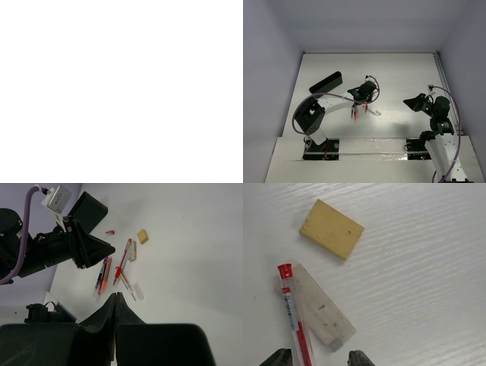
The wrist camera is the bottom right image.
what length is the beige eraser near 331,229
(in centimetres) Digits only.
3.3
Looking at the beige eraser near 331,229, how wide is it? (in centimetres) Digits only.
2.2
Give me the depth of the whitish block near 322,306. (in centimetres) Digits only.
19.9
